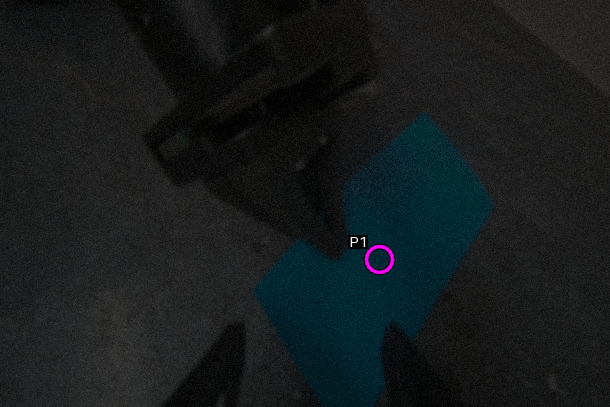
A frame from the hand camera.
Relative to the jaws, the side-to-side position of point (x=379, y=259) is 4.5 centimeters right.
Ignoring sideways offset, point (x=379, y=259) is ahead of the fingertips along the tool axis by 6.8 centimeters.
